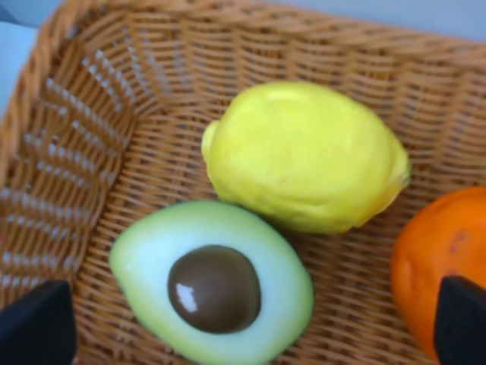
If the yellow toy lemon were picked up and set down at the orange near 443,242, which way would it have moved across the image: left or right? right
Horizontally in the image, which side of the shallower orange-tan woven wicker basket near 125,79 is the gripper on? right
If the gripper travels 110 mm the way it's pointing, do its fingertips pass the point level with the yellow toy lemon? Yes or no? yes
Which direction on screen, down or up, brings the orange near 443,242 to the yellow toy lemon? up
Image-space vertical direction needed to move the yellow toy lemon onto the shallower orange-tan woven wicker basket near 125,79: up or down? up
